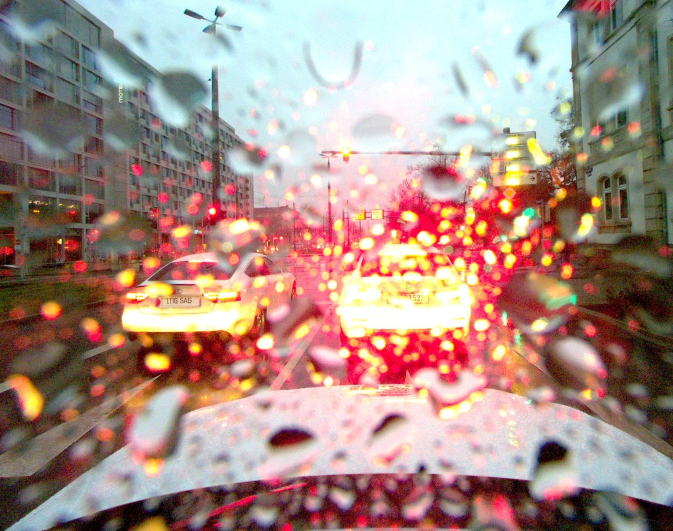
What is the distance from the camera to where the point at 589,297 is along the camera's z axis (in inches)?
336

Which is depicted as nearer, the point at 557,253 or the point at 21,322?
the point at 21,322

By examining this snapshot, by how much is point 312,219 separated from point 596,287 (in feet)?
135

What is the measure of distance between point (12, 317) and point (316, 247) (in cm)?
3720

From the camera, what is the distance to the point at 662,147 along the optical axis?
38.4 feet

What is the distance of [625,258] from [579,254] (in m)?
1.67

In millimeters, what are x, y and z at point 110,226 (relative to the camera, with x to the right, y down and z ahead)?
(-33414, -6032, 61899)

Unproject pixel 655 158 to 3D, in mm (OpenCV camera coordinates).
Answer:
(10822, -3557, 11950)

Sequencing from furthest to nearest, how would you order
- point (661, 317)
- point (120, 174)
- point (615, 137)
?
point (120, 174)
point (615, 137)
point (661, 317)

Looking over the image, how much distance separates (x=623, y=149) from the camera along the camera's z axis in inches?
536

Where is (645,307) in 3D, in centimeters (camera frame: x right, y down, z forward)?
(507, 69, 594)

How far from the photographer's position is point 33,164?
48.7 m

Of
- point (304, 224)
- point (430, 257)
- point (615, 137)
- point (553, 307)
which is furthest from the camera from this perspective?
point (304, 224)

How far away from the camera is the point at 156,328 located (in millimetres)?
5444

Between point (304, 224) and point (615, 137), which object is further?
point (304, 224)

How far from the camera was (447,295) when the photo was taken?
4.87 meters

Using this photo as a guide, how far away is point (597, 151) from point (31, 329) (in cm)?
1944

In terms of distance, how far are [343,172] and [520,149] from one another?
5435 centimetres

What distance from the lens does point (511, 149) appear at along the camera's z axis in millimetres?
15191

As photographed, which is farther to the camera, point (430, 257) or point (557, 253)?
point (557, 253)

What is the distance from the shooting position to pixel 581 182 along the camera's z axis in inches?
561

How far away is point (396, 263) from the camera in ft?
16.4

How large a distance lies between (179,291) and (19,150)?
5529 centimetres
